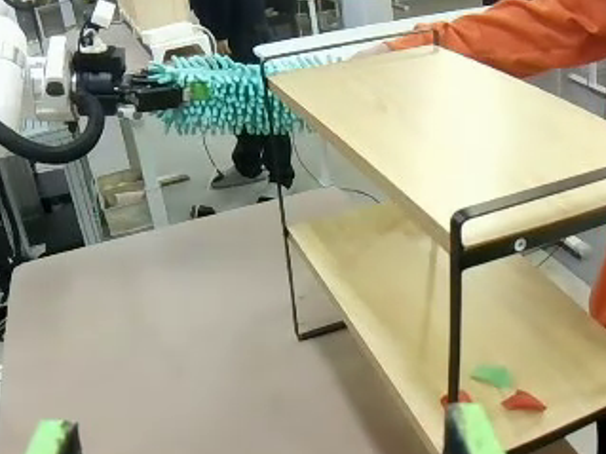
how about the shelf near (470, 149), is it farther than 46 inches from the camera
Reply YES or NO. NO.
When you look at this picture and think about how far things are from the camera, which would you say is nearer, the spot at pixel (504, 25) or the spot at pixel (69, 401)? The spot at pixel (504, 25).
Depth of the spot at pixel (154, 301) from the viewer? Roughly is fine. 39 inches.
